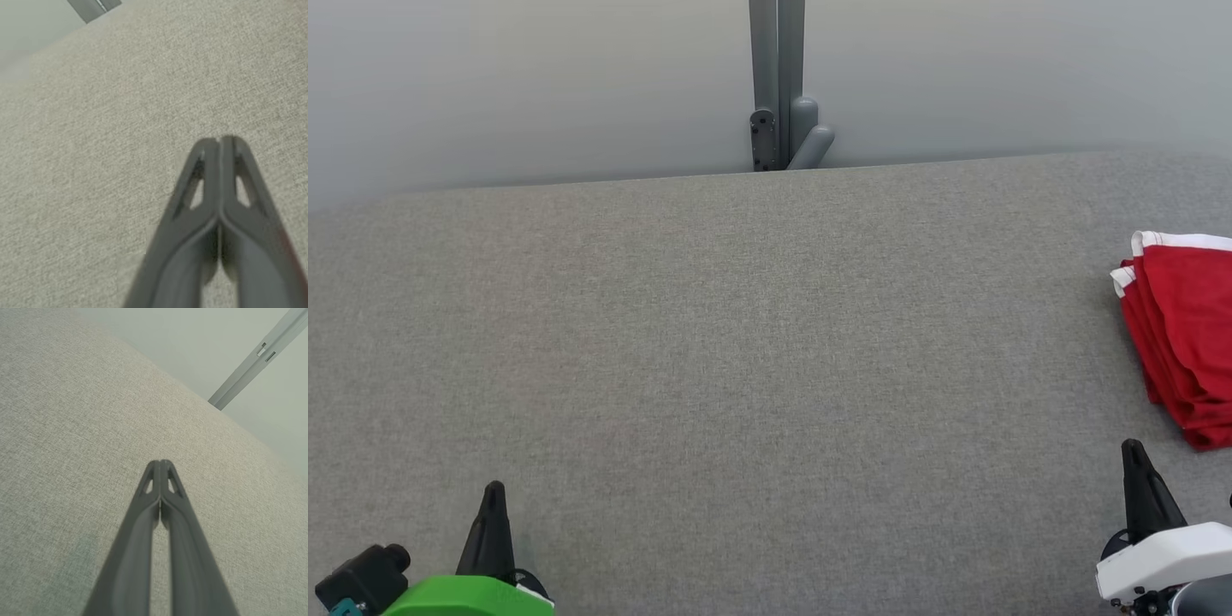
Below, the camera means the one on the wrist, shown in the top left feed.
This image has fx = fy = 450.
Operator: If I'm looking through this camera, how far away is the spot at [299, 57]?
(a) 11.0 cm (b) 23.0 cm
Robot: b
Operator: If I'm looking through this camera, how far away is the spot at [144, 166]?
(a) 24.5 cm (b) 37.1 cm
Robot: a
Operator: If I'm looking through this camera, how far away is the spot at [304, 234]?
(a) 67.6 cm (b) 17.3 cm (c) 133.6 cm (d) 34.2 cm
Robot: b
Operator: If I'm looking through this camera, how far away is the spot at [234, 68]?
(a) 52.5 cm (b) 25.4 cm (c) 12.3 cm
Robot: b
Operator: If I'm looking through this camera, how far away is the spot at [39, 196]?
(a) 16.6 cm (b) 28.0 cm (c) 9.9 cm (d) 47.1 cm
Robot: b
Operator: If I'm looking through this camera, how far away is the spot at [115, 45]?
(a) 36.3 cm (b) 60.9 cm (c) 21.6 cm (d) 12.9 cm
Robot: a
